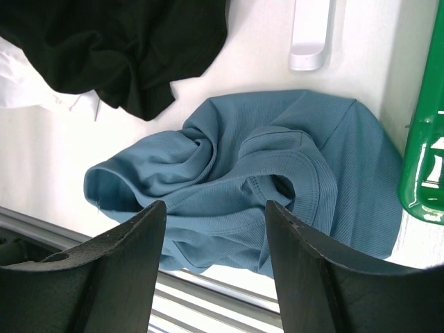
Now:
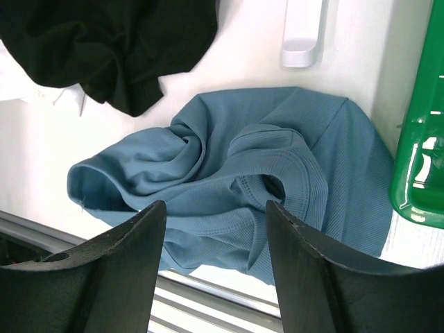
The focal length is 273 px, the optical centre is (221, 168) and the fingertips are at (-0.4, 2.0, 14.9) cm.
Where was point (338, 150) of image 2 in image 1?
[346, 150]
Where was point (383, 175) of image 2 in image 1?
[392, 174]
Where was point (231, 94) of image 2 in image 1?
[241, 98]
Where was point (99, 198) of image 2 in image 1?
[114, 199]
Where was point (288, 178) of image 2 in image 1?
[298, 178]
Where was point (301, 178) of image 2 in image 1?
[311, 178]
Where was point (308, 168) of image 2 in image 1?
[317, 169]
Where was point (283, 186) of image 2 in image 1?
[293, 187]
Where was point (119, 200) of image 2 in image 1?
[133, 202]
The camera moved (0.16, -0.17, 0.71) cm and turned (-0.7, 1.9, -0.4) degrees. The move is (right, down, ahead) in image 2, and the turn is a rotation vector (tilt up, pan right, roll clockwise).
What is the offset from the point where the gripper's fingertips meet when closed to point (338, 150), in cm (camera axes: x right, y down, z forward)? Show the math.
Match in image 1: (346, 150)
Lens distortion: small
Without the rotation = (346, 150) rotated by (0.7, -1.9, 0.4) degrees = (335, 148)
Shift in x = 335 - 338 = -3 px, too small to triangulate
Estimated depth ≈ 21.6 cm
Right of the camera = (x - centre x) · depth / focal length = (338 - 221) · 21.6 / 273 = 9.3 cm
Down from the camera = (y - centre y) · depth / focal length = (150 - 168) · 21.6 / 273 = -1.4 cm
Offset = (right, down, depth) - fingertips = (9.3, -1.4, 21.6) - (-0.4, 2.0, 14.9) = (9.7, -3.4, 6.7) cm
Would closing now pinch that exact spot? no
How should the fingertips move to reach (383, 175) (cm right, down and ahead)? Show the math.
Match in image 1: (392, 174)
Lens distortion: small
Without the rotation = (392, 174) rotated by (0.7, -1.9, 0.4) degrees = (380, 172)
Shift in x = 380 - 383 = -3 px, too small to triangulate
Estimated depth ≈ 21.8 cm
Right of the camera = (x - centre x) · depth / focal length = (383 - 221) · 21.8 / 273 = 12.9 cm
Down from the camera = (y - centre y) · depth / focal length = (175 - 168) · 21.8 / 273 = 0.6 cm
Offset = (right, down, depth) - fingertips = (12.9, 0.6, 21.8) - (-0.4, 2.0, 14.9) = (13.3, -1.4, 6.9) cm
Would closing now pinch that exact spot? no
